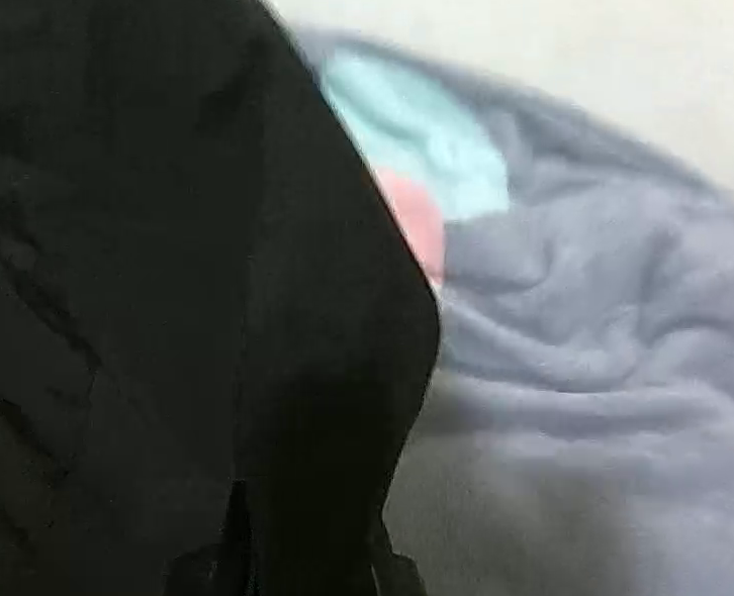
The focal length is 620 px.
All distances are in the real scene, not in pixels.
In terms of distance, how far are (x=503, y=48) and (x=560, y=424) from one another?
0.875ft

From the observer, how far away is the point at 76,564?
0.537 feet

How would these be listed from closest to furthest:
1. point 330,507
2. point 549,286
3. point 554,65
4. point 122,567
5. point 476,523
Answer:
point 330,507
point 122,567
point 476,523
point 549,286
point 554,65

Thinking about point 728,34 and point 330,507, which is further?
point 728,34

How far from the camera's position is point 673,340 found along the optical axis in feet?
0.966

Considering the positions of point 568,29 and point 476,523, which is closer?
point 476,523

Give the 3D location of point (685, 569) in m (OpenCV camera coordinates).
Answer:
(0.140, 0.112, 0.224)

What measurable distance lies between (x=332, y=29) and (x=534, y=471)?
34.9 centimetres

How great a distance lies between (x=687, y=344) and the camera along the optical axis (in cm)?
29.3

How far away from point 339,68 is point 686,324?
0.933ft

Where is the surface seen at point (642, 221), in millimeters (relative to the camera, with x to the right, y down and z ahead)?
(162, -46, 339)

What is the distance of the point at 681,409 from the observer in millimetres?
271

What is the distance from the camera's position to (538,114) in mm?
402

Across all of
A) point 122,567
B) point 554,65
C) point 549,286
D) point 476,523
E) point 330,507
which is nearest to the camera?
point 330,507

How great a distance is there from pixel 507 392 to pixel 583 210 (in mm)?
129

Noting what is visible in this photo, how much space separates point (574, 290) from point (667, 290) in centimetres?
5.4

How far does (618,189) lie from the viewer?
0.359 meters

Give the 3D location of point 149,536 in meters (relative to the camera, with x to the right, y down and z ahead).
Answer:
(-0.063, 0.070, 0.166)

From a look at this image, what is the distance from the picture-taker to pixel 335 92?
41.5 cm

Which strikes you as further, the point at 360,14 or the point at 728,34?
the point at 360,14

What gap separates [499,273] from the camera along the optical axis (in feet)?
1.072

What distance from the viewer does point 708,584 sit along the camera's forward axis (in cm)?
21.9
